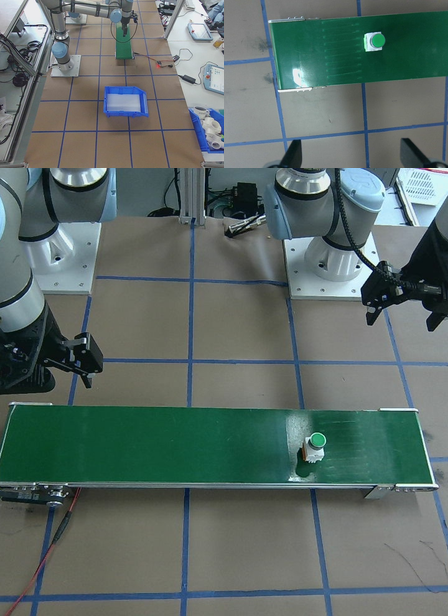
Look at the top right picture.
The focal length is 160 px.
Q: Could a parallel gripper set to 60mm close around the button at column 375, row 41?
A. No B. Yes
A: B.
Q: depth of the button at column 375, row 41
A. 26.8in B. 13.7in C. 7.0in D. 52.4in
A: B.
